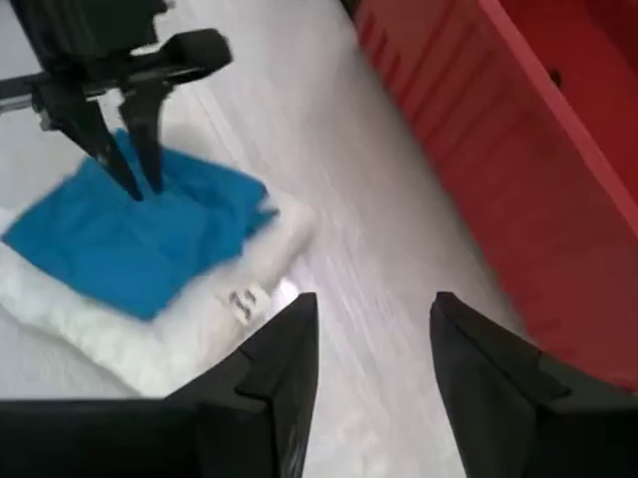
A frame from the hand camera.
(1) For this photo, is the surface at [616, 251] or the surface at [326, 433] closer to the camera?
Solution: the surface at [616, 251]
(2) Please tell me the depth of the surface at [235, 271] as seen from the camera. [cm] A rough figure will do.
Solution: 46 cm
(3) The surface at [412, 359] is how far from the camera (cm)? A rough figure will do.
Solution: 47 cm
(4) Compute the norm of the vector from the surface at [513, 231] to the surface at [235, 271]. [cm] A rough figure will do.
Solution: 29 cm
